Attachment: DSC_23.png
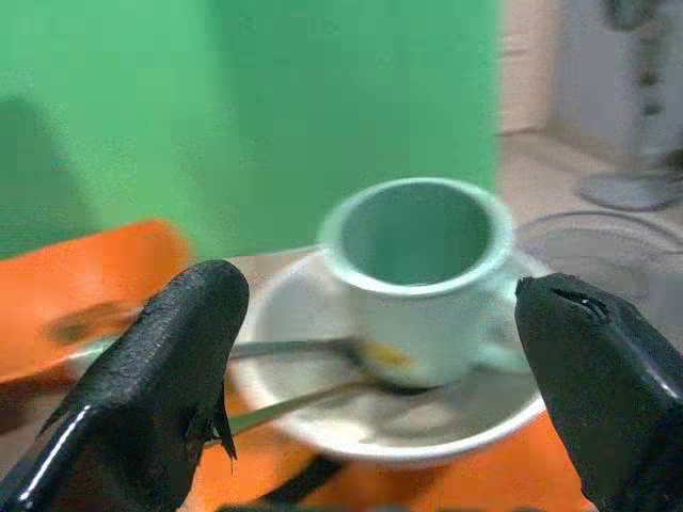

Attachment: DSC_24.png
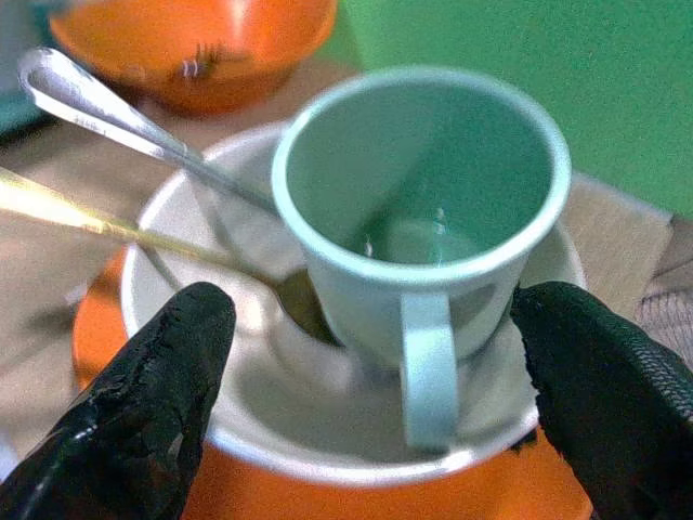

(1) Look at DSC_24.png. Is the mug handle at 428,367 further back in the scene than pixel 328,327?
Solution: no
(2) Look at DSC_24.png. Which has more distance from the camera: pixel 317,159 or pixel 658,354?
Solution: Pixel 317,159, it's more distant.
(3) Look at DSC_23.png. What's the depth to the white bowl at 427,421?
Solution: About 20.7 centimetres.
